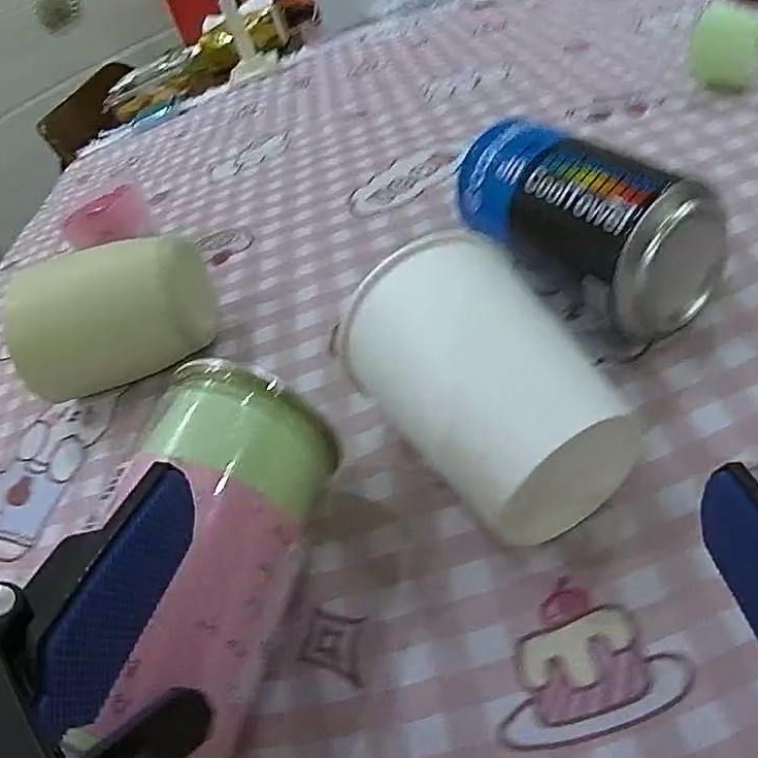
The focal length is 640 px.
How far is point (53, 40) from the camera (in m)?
1.142
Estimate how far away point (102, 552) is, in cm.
8.0
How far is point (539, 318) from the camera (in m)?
0.196
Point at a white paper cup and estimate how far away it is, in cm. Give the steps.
Location: (446, 332)
Opposite edges: (379, 264), (601, 504)
Span in the image = √((601 − 379)² + (504 − 264)²) = 327 px
True span ≈ 10.5 cm
Depth = focal length × true span ÷ span in the image = 640 × 10.5 ÷ 327 = 20.6 cm
